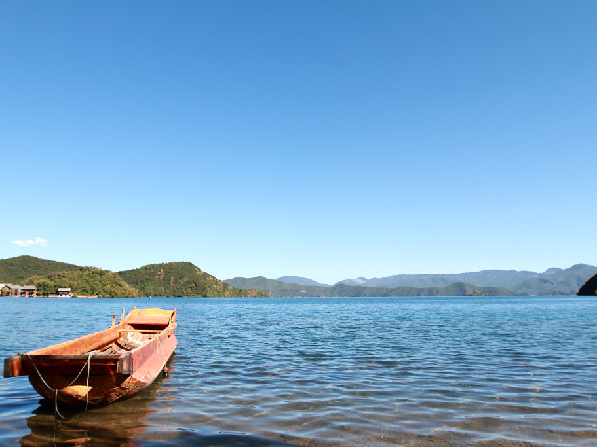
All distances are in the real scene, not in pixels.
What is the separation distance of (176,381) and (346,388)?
254 inches

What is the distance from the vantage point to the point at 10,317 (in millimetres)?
43847

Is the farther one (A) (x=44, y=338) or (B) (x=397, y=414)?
(A) (x=44, y=338)

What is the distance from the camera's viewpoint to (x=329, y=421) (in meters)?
8.97

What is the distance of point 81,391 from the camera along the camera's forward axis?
943cm

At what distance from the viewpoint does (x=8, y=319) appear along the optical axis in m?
40.7

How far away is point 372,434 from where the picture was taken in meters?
8.17

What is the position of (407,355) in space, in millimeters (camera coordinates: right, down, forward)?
(5858, 7156, 19009)

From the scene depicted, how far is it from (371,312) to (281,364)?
190 ft

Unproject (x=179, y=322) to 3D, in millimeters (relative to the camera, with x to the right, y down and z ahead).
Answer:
(-14465, 12270, 43752)

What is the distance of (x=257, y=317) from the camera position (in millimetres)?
54189

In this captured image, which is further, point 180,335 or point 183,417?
point 180,335

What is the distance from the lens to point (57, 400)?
9520 mm

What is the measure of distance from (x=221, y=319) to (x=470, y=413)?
141 ft

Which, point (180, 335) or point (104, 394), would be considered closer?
point (104, 394)

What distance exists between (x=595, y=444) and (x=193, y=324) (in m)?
37.8

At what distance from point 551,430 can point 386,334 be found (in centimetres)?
2169

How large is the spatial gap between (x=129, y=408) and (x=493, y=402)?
1061cm

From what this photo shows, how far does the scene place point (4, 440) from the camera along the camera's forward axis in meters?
7.95

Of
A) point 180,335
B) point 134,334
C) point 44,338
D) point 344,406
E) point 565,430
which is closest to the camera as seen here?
point 565,430

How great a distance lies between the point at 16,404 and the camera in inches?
418

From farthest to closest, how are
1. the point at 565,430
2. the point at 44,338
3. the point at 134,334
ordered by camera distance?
the point at 44,338 → the point at 134,334 → the point at 565,430

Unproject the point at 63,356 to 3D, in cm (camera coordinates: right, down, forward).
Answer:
(-584, 335, 897)
